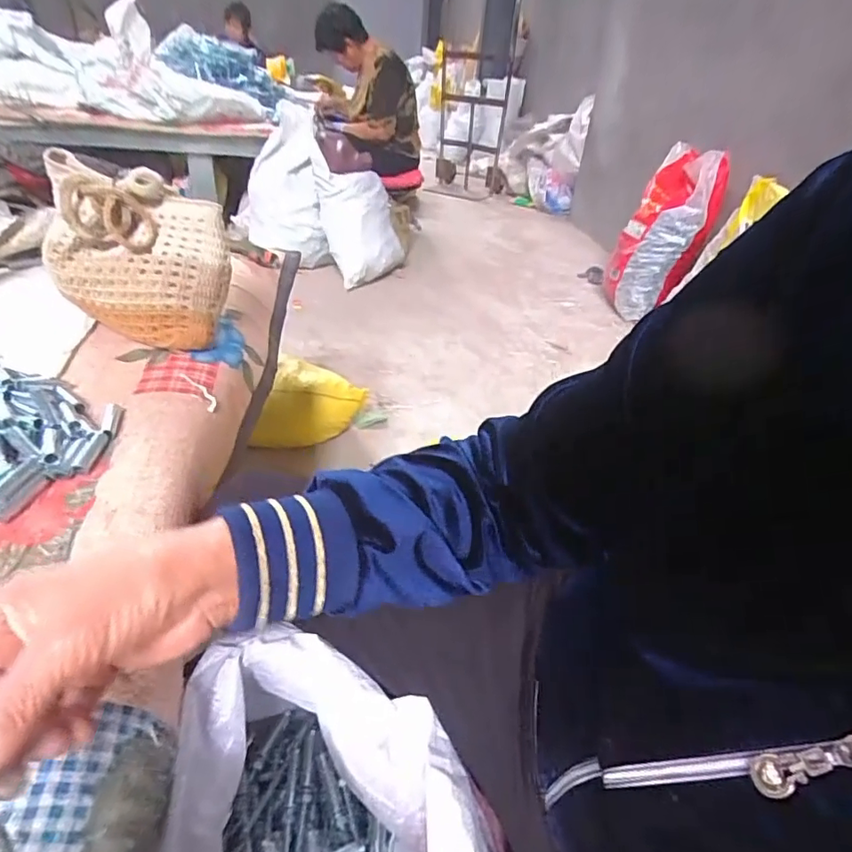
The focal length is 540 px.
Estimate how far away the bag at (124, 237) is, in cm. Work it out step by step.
Endpoints: (146, 167), (147, 346)
Real size ≈ 20.0 cm
Size in pixels = √((147 - 146)² + (346 - 167)²) = 179 px
Depth = focal length × real size / size in pixels = 540 × 20.0 / 179 = 60.3 cm
